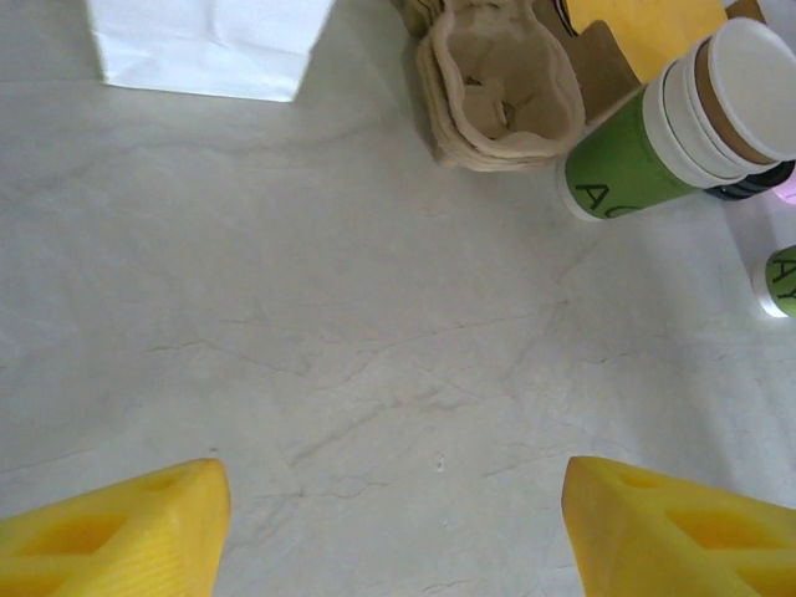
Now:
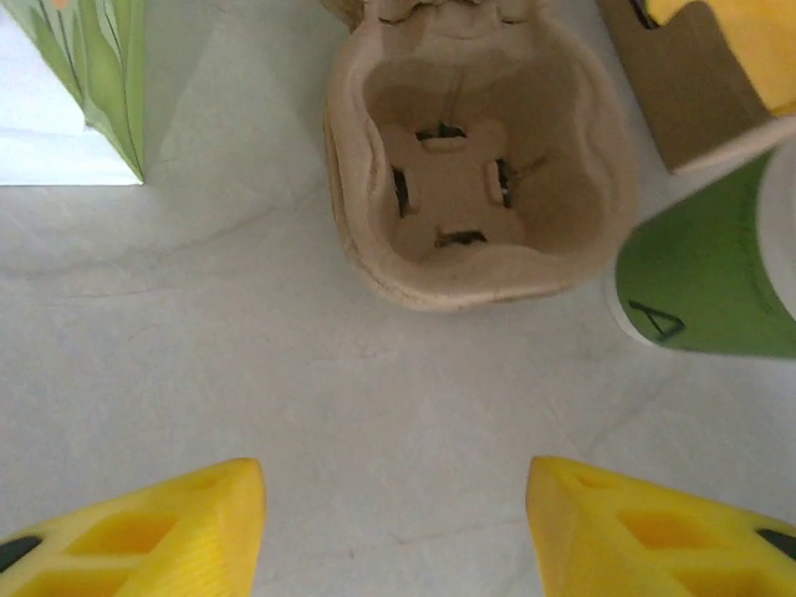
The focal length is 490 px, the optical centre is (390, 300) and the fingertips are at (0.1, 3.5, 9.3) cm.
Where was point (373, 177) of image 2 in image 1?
[460, 88]
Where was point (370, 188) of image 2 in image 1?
[459, 94]
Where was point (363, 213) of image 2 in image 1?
[459, 104]
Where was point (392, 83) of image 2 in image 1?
[454, 48]
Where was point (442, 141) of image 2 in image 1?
[470, 86]
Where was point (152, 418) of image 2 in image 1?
[310, 244]
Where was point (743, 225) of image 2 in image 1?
[636, 122]
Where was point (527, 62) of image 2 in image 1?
[521, 42]
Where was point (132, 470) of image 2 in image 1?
[301, 275]
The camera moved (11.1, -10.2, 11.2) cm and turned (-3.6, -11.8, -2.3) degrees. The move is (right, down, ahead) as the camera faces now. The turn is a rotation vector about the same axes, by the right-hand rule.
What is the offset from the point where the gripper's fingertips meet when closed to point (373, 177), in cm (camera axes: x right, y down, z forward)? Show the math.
Match in image 1: (460, 88)
Lens distortion: small
With the camera's turn undone = (460, 88) rotated by (3.6, 11.8, 2.3) degrees = (582, 42)
Disparity in x = 582 - 373 = 209 px
Pixels from centre = 582 - 390 = 192 px
Depth = (focal length * move right - pixels from centre * move ahead) / disparity = (490 * 11.1 - 192 * 11.2) / 209 = (5439 - 2150.4) / 209 = 3288.6 / 209 = 15.7 cm
Right of the camera = (x - centre x) * depth / focal length = (373 - 390) * 15.7 / 490 = -0.5 cm
Down from the camera = (y - centre y) * depth / focal length = (177 - 300) * 15.7 / 490 = -3.9 cm
From the fingertips = (right, down, depth) - fingertips = (-0.5, -3.9, 15.7) - (0.1, 3.5, 9.3) = (-0.6, -7.4, 6.4) cm
Between the fingers? no
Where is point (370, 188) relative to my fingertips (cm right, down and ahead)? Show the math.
Match in image 1: (459, 94)
Lens distortion: small
With the camera's turn undone = (459, 94) rotated by (3.6, 11.8, 2.3) degrees = (580, 49)
Disparity in x = 580 - 370 = 210 px
Pixels from centre = 580 - 390 = 190 px
Depth = (focal length * move right - pixels from centre * move ahead) / disparity = (490 * 11.1 - 190 * 11.2) / 210 = (5439 - 2128) / 210 = 3311 / 210 = 15.8 cm
Right of the camera = (x - centre x) * depth / focal length = (370 - 390) * 15.8 / 490 = -0.6 cm
Down from the camera = (y - centre y) * depth / focal length = (188 - 300) * 15.8 / 490 = -3.6 cm
From the fingertips = (right, down, depth) - fingertips = (-0.6, -3.6, 15.8) - (0.1, 3.5, 9.3) = (-0.7, -7.1, 6.5) cm
Between the fingers? no
